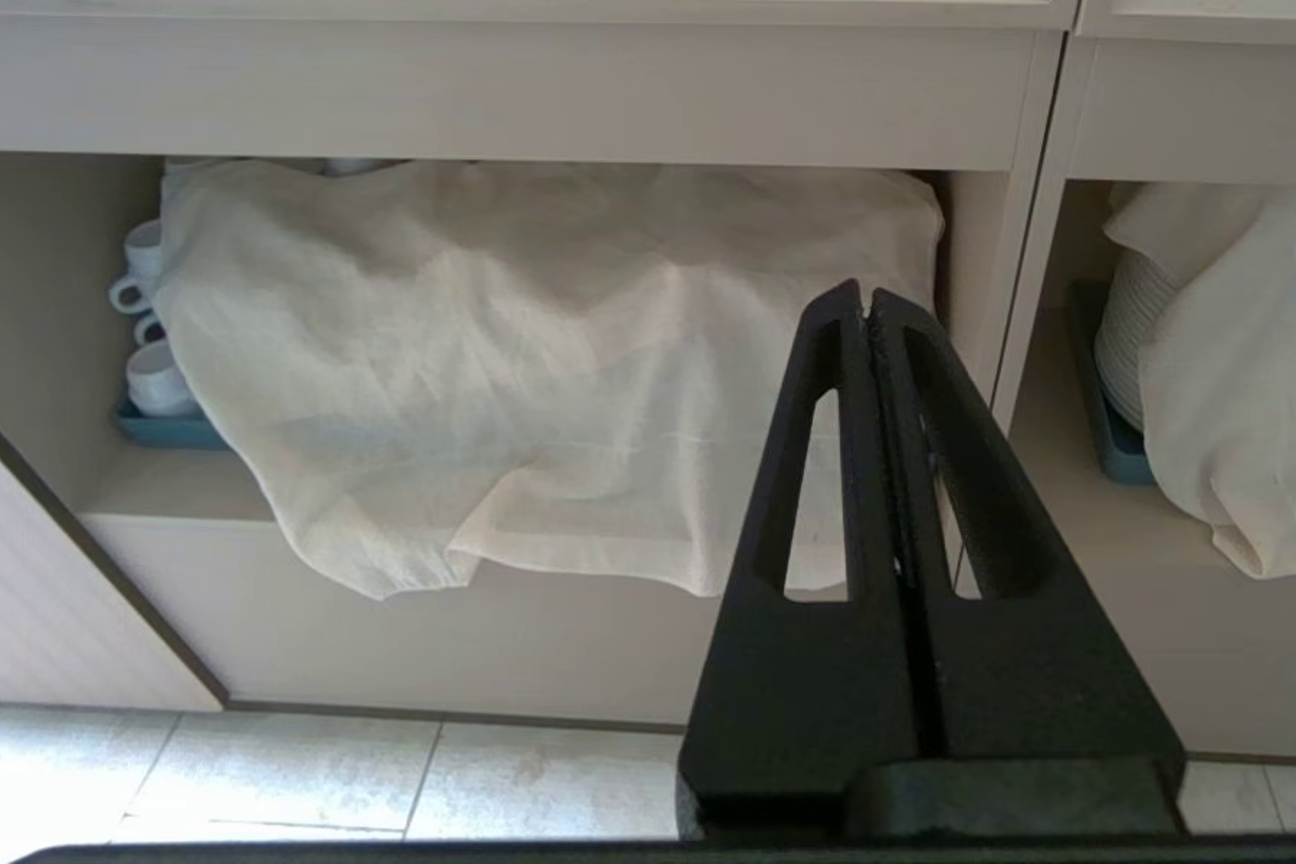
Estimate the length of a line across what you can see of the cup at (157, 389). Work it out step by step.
True span: about 7.2 cm
Endpoints: (138, 350), (172, 418)
Apparent span = sqrt((172 - 138)^2 + (418 - 350)^2) = 76 px
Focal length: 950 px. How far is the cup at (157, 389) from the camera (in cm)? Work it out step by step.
Depth = focal length * true span / apparent span = 950 * 7.2 / 76 = 90.0 cm
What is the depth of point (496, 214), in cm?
82.4
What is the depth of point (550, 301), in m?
0.787
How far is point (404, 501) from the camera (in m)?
0.859
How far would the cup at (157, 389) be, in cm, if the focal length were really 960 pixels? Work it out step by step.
Depth = focal length * true span / apparent span = 960 * 7.2 / 76 = 90.9 cm
